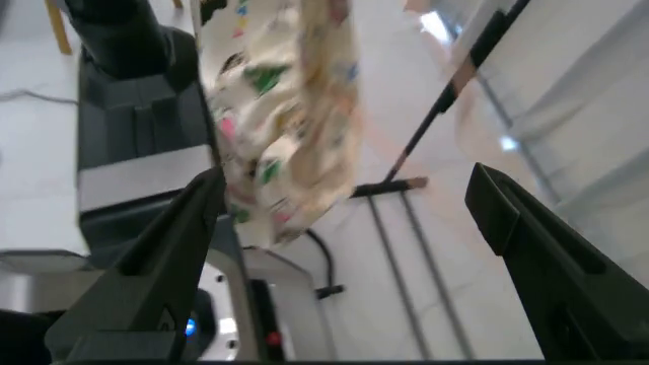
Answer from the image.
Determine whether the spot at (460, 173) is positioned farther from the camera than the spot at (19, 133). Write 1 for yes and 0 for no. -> 1
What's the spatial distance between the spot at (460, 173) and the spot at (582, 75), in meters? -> They're about 0.58 m apart.
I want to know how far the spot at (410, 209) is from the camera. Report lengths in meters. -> 1.27 m.
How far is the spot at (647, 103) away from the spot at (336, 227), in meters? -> They're about 1.13 m apart.
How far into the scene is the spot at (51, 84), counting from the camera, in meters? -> Approximately 1.23 m.
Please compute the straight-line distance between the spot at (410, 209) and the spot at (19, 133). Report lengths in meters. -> About 1.42 m.
